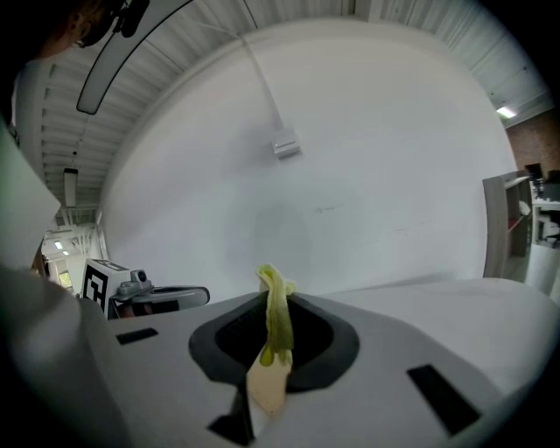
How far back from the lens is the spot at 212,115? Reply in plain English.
The camera is separated from the spot at 212,115 by 51.9 cm.
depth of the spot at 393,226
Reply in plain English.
In this image, the depth of the spot at 393,226 is roughly 38.6 cm.
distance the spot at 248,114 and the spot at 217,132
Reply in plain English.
The distance from the spot at 248,114 to the spot at 217,132 is 17.1 cm.
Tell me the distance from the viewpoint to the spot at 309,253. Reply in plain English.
The camera sees the spot at 309,253 at a depth of 46.3 cm.
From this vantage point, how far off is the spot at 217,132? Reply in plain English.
Looking through the camera, the spot at 217,132 is about 51.7 cm away.
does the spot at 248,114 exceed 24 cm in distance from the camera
yes
